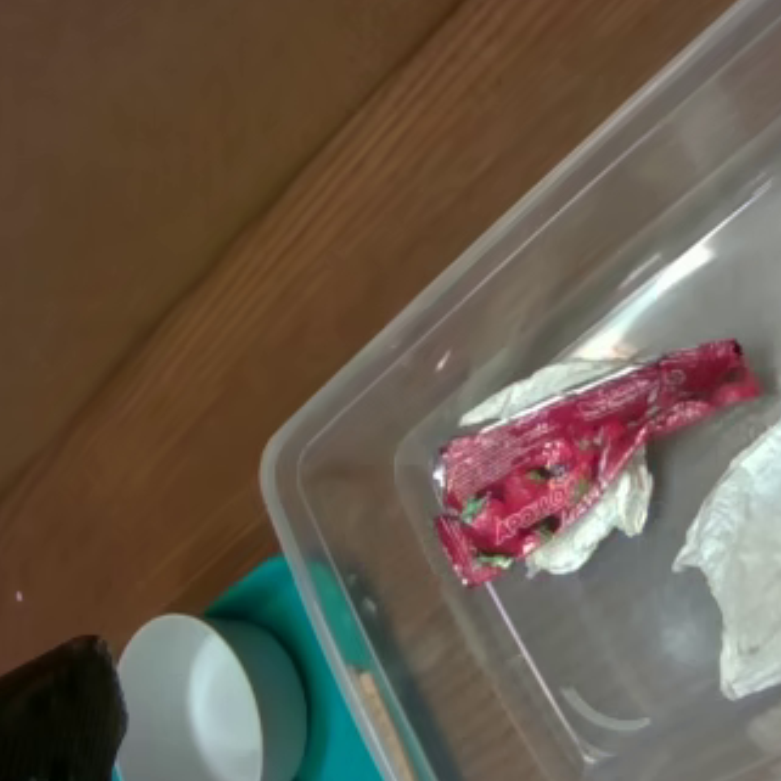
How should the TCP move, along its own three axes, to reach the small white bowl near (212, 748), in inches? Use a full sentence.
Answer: The TCP reaches the small white bowl near (212, 748) after a tool-frame translation of 6.5 in left, 12.1 in down and 10.2 in forward.
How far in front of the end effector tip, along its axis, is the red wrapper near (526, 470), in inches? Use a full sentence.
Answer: To be level with the red wrapper near (526, 470), the gripper must still advance 7.9 in.
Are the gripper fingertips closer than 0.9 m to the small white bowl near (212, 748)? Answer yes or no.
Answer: yes
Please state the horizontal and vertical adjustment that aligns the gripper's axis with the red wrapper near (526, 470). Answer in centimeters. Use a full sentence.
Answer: To line the gripper up with the red wrapper near (526, 470) in its own frame, it should move 1.2 cm right and 8.7 cm down.
